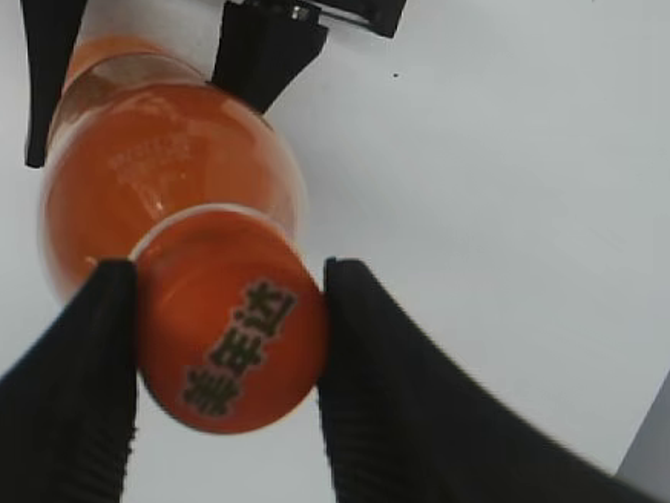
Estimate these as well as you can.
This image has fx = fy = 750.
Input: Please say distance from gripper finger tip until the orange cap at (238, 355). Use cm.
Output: It's 1.7cm.
